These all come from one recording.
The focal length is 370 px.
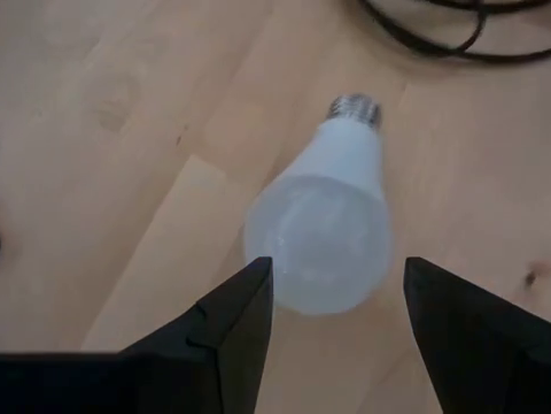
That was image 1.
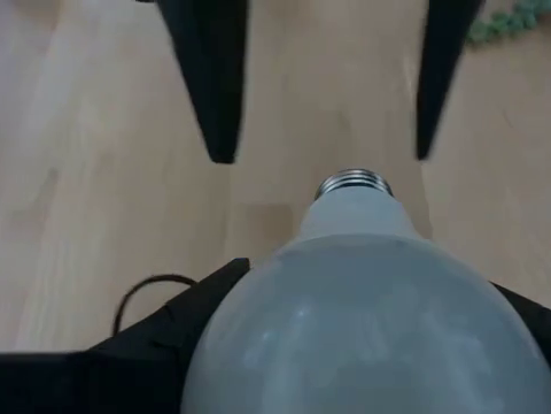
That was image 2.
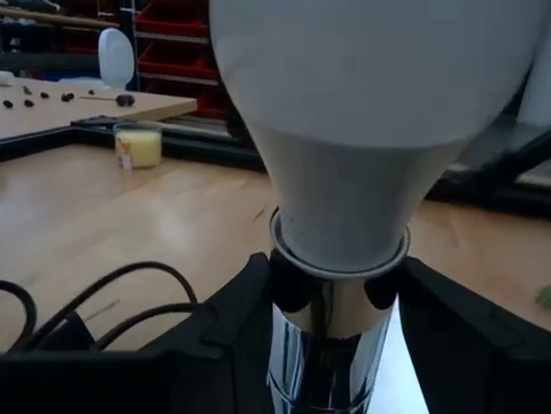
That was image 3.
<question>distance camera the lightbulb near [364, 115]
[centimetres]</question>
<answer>roughly 6.2 centimetres</answer>
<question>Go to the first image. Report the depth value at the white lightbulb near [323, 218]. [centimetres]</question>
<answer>roughly 12.2 centimetres</answer>
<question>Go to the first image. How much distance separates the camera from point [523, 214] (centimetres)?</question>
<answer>roughly 16.6 centimetres</answer>
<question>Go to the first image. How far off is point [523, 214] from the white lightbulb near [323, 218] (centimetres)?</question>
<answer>roughly 11.0 centimetres</answer>
